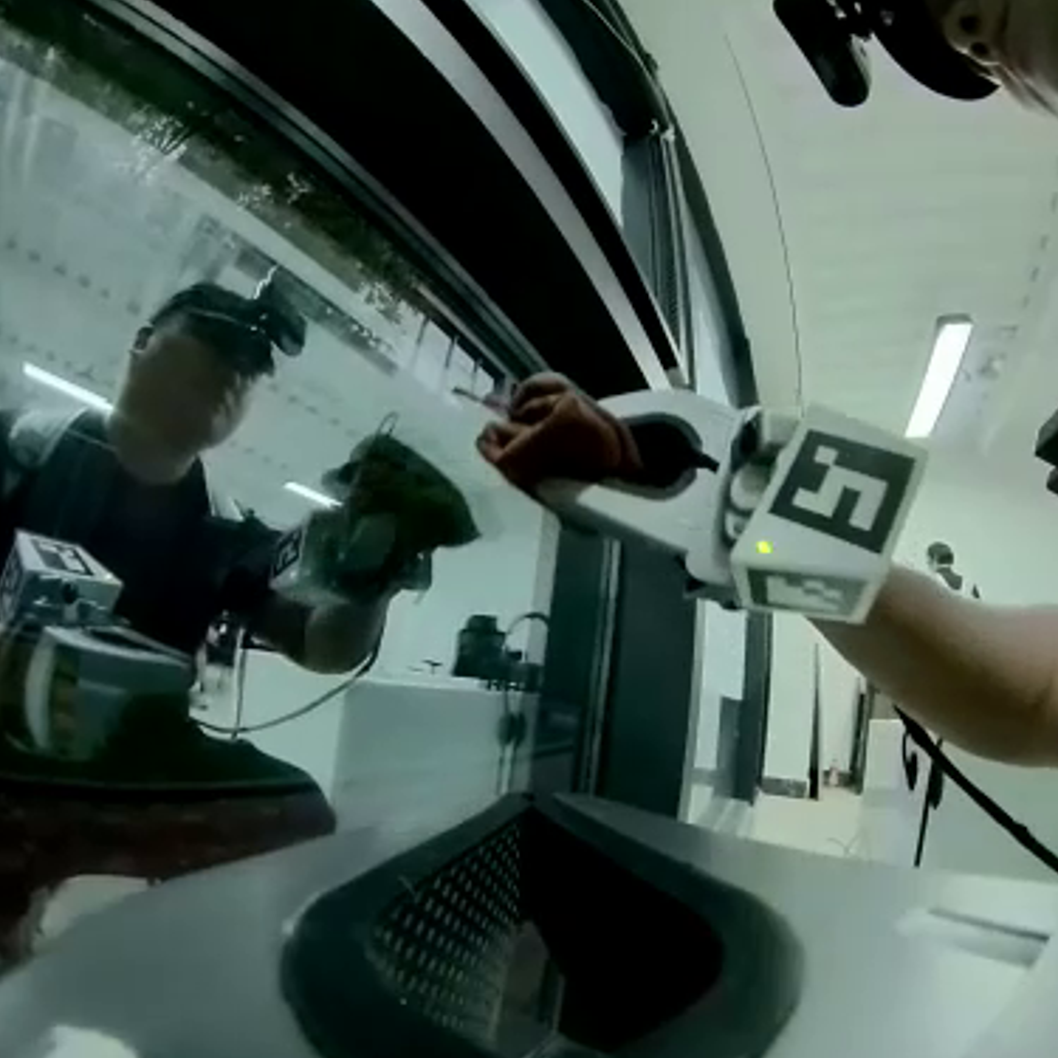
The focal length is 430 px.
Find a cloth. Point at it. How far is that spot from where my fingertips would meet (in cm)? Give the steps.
Where the fingertips would meet: pixel (559, 786), depth ≈ 11.0 cm
Cloth: pixel (554, 433), depth ≈ 21.6 cm
Ahead = object depth - fingertip depth = 21.6 - 11.0 = 10.6 cm
Right of the fingertips ≈ 0.5 cm
Down from the fingertips ≈ -13.6 cm
Distance = √(ahead² + right² + down²) = √(10.6² + 0.5² + (-13.6)²) = 17.3 cm
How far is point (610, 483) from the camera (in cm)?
22.9
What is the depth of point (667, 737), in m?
0.456
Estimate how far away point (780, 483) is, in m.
0.169
